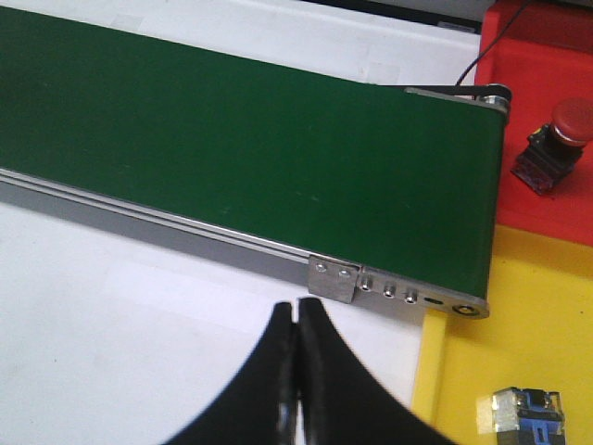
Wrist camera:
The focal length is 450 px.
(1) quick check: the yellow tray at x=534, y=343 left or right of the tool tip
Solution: right
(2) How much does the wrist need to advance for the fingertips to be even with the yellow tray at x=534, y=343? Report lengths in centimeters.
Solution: 17.0
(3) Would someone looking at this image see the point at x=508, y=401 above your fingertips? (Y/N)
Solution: N
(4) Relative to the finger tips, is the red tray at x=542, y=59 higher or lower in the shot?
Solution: higher
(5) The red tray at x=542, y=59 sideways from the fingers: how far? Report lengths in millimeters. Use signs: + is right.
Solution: 242
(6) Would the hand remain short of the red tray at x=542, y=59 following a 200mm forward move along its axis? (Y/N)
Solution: Y
